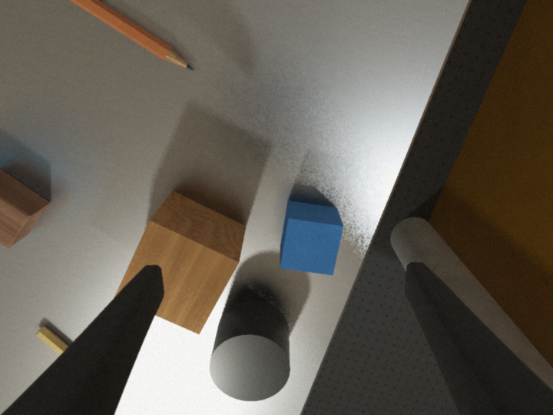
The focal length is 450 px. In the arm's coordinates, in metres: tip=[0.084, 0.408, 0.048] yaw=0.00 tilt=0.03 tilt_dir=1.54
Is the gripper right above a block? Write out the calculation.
Block: at (310, 237)
Going straight down, the gripper lands at: (282, 178)
Gap right in the image ~ 0.015 m
Gap up in the image ~ -0.025 m
Image right, in the arm's axes = (cos(yaw), sin(yaw)) = (cos(0.00), sin(0.00)) = (1.000, 0.000)
Image up, in the arm's axes = (-sin(yaw), cos(yaw)) = (0.000, 1.000)
Move = gap right * image right + gap up * image up = 0.015 * (1.000, 0.000) + (-0.025) * (0.000, 1.000) = (0.015, -0.025) m
Target = tip + move = (0.084, 0.408) + (0.015, -0.025) = (0.099, 0.383) m
Length of the move = sqrt(0.015**2 + (-0.025)**2) = 0.029 m
Lined up (within 0.02 m)? 0.029 >= 0.02, so no
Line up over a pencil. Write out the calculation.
Pencil: at (131, 31)
Going straight down, the gripper lands at: (282, 178)
Gap right in the image ~ -0.074 m
Gap up in the image ~ 0.080 m
Image right, in the arm's axes = (cos(yaw), sin(yaw)) = (cos(0.00), sin(0.00)) = (1.000, 0.000)
Image up, in the arm's axes = (-sin(yaw), cos(yaw)) = (0.000, 1.000)
Move = gap right * image right + gap up * image up = -0.074 * (1.000, 0.000) + 0.080 * (0.000, 1.000) = (-0.074, 0.080) m
Target = tip + move = (0.084, 0.408) + (-0.074, 0.080) = (0.010, 0.488) m
Length of the move = sqrt((-0.074)**2 + 0.080**2) = 0.109 m
Lined up before the move (within 0.02 m)? 0.109 >= 0.02, so no
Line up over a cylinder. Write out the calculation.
Cylinder: at (251, 352)
Going straight down, the gripper lands at: (282, 178)
Gap right in the image ~ -0.019 m
Gap up in the image ~ -0.091 m
Image right, in the arm's axes = (cos(yaw), sin(yaw)) = (cos(0.00), sin(0.00)) = (1.000, 0.000)
Image up, in the arm's axes = (-sin(yaw), cos(yaw)) = (0.000, 1.000)
Move = gap right * image right + gap up * image up = -0.019 * (1.000, 0.000) + (-0.091) * (0.000, 1.000) = (-0.019, -0.091) m
Target = tip + move = (0.084, 0.408) + (-0.019, -0.091) = (0.065, 0.317) m
Length of the move = sqrt((-0.019)**2 + (-0.091)**2) = 0.093 m
Lined up before the move (within 0.02 m)? 0.093 >= 0.02, so no
